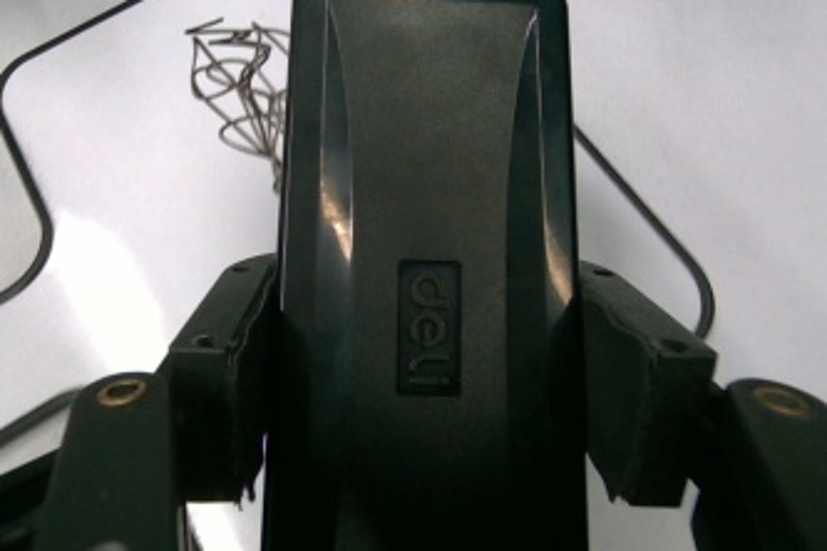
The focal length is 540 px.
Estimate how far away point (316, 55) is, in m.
0.082
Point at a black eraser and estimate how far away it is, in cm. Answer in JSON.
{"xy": [430, 264], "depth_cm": 7.4}
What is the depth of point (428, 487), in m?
0.069
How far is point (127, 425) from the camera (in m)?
0.053
